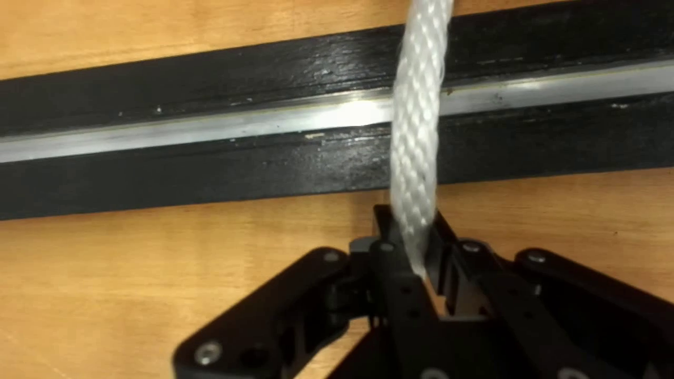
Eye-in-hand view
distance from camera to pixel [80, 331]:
23.7 cm.
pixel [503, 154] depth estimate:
15.1 cm.
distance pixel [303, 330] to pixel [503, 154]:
10.1 cm.
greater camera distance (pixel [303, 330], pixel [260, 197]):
Pixel [260, 197].
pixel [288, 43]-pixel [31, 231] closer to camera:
Pixel [288, 43].
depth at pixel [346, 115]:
16.2 cm.
